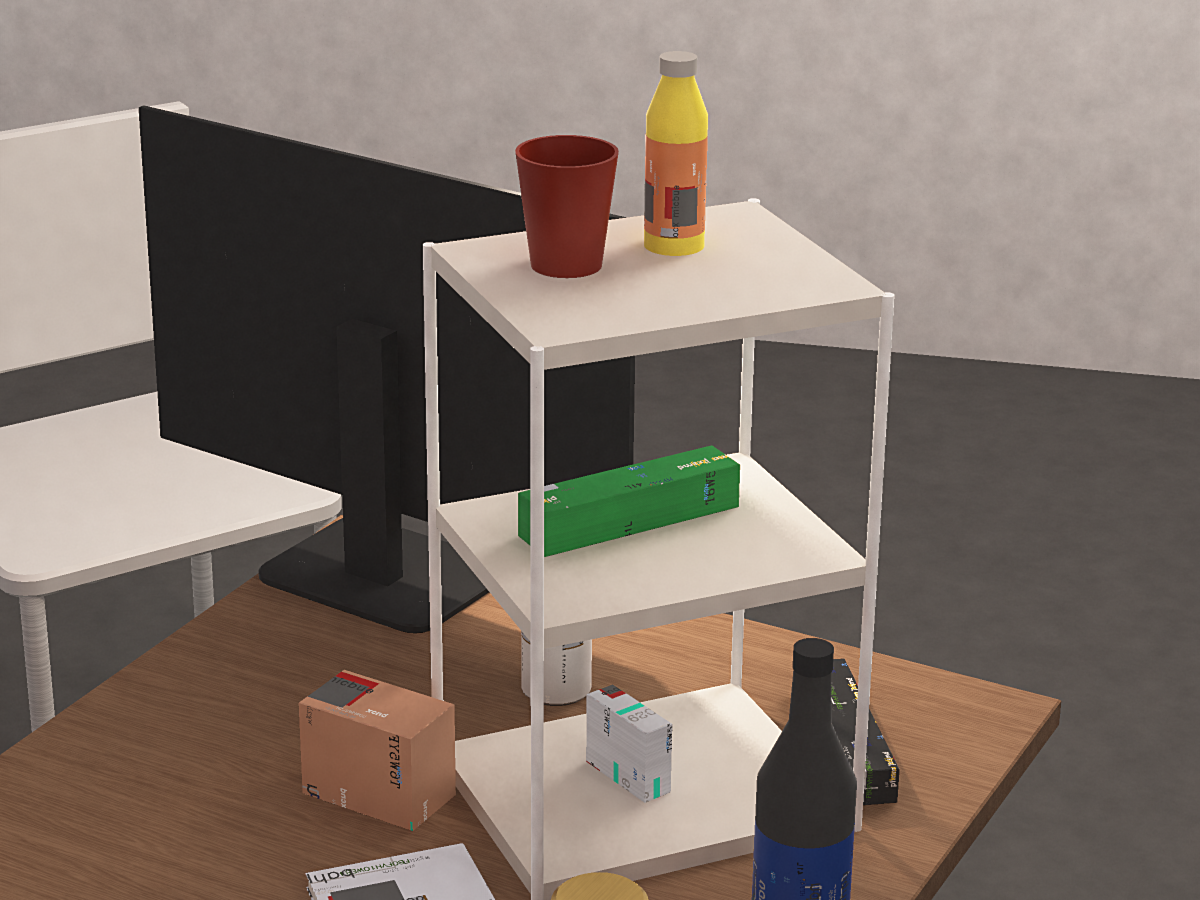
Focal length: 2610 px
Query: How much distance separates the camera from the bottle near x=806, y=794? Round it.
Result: 1.9 metres.
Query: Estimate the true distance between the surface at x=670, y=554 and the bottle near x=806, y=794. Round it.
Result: 0.3 metres.
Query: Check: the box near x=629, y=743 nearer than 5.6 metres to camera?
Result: Yes.
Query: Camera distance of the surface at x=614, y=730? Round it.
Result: 2.3 metres.
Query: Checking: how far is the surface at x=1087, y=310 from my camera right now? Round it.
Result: 4.7 metres.
